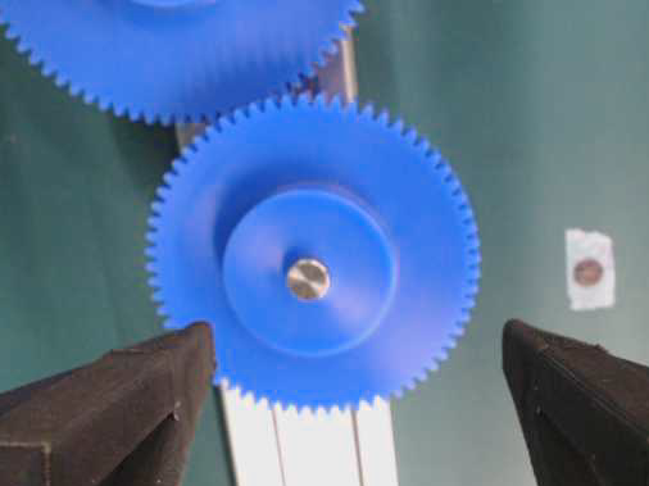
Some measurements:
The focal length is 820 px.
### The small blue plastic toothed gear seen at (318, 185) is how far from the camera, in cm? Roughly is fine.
23 cm.

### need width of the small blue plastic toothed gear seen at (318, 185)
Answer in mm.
100 mm.

